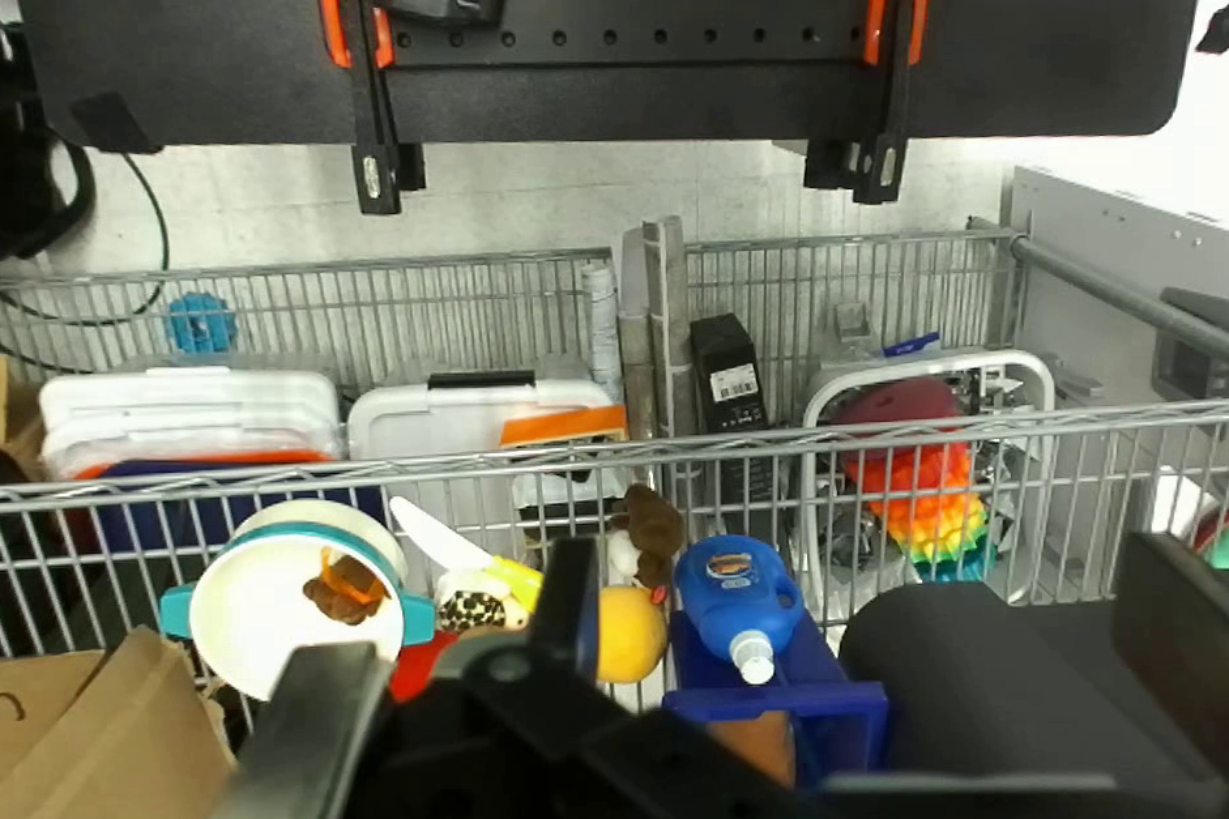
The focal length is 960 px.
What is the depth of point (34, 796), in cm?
51.8
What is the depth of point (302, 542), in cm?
59.4
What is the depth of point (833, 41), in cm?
49.8
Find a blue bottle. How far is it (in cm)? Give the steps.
Location: (741, 598)
Endpoints: (697, 631), (791, 579)
Apparent size = sqrt((791 - 697)^2 + (631 - 579)^2) = 107 px
Real size: about 7.0 cm
Distance from the camera = focal length * real size / apparent size = 960 * 7.0 / 107 = 62.8 cm
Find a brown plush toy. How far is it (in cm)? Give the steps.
Location: (648, 537)
Endpoints: (630, 580), (660, 497)
Apparent size = sqrt((660 - 630)^2 + (580 - 497)^2) = 88 px
Real size: about 5.8 cm
Distance from the camera = focal length * real size / apparent size = 960 * 5.8 / 88 = 63.3 cm
